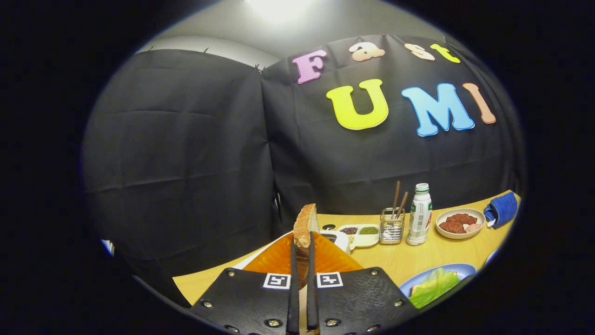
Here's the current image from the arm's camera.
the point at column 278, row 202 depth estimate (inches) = 40.7
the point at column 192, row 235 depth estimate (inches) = 21.1
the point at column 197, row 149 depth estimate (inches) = 24.6
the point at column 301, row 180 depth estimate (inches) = 35.7
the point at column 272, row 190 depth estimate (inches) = 38.5
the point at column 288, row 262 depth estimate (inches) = 3.5
